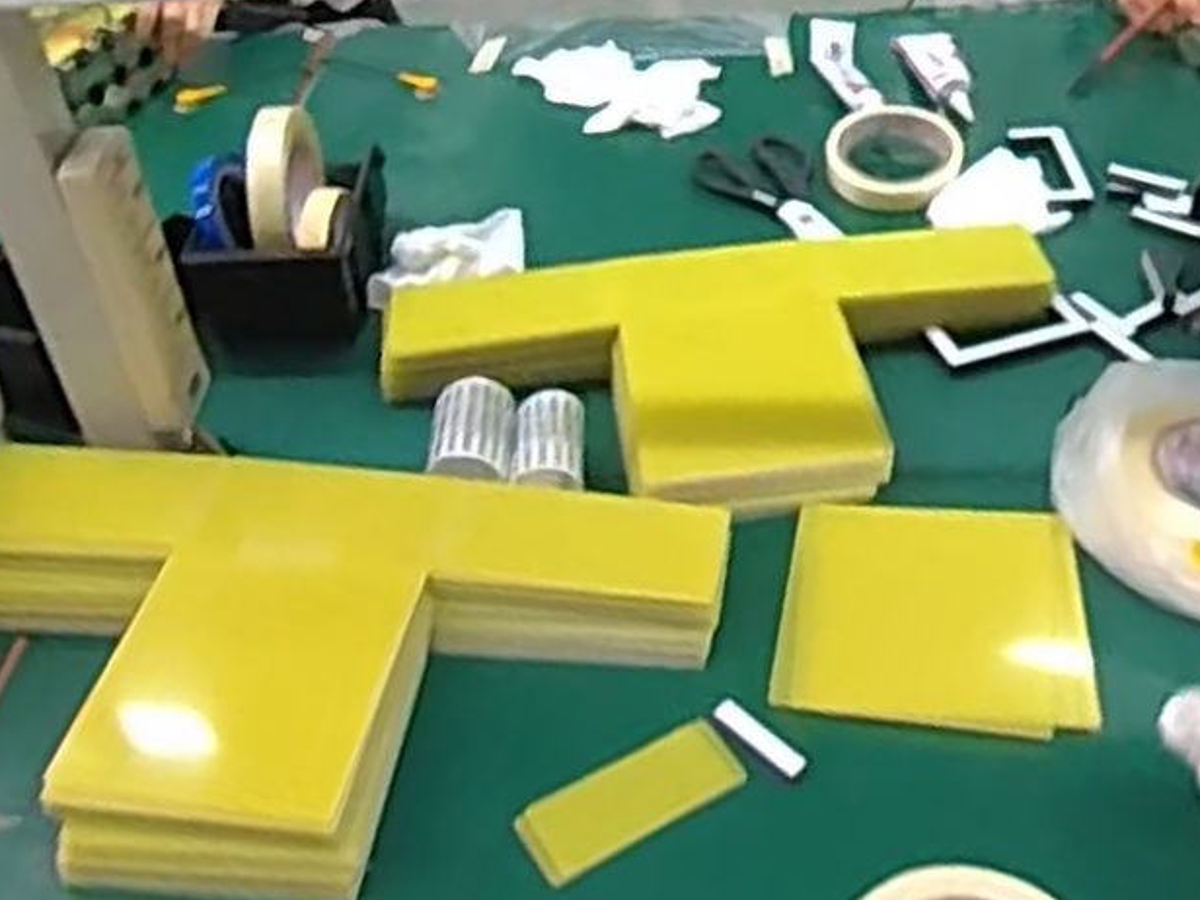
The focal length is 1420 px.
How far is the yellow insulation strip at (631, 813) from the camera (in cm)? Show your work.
Edges: (530, 857), (728, 745)
Real size ≈ 10.6 cm
Size in the image = √((728 - 530)² + (857 - 745)²) = 227 px
Distance = focal length × real size / size in the image = 1420 × 10.6 / 227 = 66.3 cm
